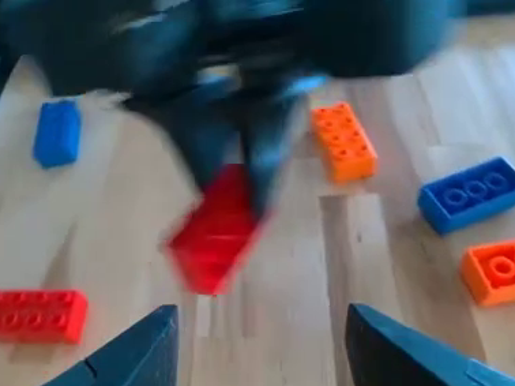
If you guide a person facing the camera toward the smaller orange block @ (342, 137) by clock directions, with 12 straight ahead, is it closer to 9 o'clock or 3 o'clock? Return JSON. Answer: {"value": "9 o'clock"}
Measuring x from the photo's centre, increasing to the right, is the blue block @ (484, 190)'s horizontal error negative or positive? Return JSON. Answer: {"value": "positive"}
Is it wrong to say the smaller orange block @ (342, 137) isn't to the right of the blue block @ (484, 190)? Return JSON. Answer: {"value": "no"}
